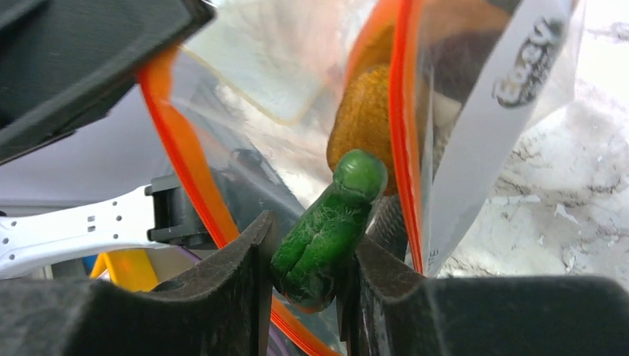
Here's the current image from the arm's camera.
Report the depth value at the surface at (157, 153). About 26.1 in.
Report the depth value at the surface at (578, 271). About 9.5 in.
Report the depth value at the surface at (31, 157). About 21.3 in.
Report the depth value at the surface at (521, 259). About 10.5 in.
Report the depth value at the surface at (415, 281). About 3.0 in.
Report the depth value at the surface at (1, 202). About 22.0 in.
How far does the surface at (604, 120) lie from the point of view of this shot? About 9.3 in from the camera.
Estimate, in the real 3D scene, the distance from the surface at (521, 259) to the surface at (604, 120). Just about 4.6 in.
